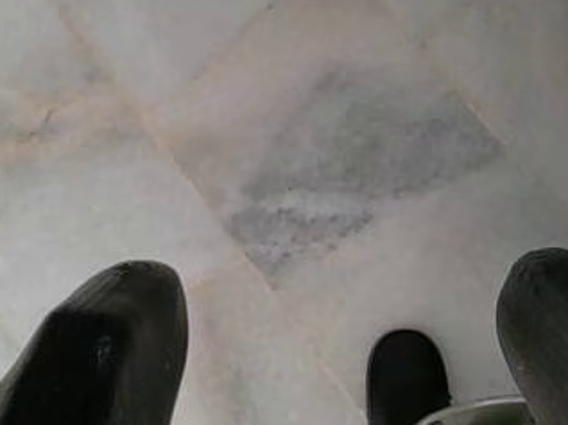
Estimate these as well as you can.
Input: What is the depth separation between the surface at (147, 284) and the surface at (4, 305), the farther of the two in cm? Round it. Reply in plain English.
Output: About 62 cm further away.
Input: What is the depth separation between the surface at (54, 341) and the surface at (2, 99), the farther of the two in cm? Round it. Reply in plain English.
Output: About 68 cm further away.
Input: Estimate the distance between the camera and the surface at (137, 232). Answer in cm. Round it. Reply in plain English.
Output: I'd estimate 71 cm.
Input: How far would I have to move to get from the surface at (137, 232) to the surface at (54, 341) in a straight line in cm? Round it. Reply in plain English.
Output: About 65 cm.
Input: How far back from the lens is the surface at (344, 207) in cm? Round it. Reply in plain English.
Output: It's roughly 69 cm from the lens.
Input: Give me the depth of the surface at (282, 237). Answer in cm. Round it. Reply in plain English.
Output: 69 cm.
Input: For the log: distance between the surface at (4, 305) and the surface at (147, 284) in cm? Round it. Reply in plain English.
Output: They're about 67 cm apart.
